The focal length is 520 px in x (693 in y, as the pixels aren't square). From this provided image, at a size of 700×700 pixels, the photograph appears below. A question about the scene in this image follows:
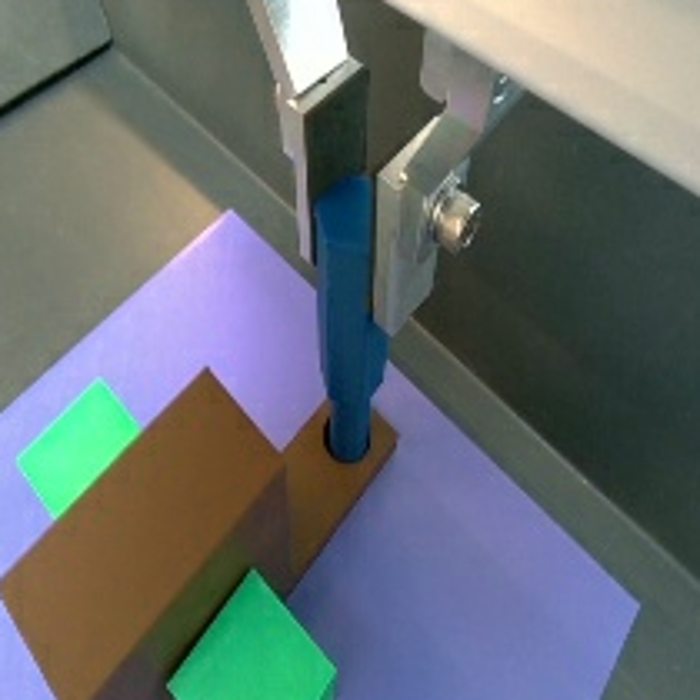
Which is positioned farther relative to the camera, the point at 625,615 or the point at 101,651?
the point at 625,615

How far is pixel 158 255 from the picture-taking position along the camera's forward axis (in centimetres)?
32.9

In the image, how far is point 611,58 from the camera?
65 millimetres

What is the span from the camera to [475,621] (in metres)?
0.19

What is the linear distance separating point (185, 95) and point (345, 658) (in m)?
0.33

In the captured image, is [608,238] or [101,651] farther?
[608,238]

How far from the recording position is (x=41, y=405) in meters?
0.22

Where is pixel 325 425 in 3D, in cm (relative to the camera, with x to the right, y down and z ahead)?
(-1.0, 2.3, 21.0)

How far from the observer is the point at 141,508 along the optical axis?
0.391 feet

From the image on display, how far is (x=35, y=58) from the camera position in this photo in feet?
1.29

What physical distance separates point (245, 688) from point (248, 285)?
0.15 metres

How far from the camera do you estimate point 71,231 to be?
33.4 centimetres

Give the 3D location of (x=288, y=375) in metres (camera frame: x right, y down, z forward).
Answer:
(-0.027, 0.008, 0.230)

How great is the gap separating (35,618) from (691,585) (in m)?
0.28

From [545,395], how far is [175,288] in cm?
19.3

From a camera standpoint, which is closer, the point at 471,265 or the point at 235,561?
the point at 235,561

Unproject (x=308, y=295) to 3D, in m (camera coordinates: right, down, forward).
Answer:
(-0.020, -0.020, 0.251)

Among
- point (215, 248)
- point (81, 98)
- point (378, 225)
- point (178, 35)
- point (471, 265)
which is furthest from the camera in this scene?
point (81, 98)

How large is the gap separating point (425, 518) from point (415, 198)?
0.392ft

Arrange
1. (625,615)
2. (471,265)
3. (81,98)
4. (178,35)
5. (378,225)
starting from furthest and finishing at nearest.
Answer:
(81,98)
(178,35)
(471,265)
(625,615)
(378,225)

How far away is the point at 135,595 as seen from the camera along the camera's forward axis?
0.359 feet

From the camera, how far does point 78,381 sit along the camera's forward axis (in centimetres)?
22.3

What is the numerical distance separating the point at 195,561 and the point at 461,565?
4.55 inches
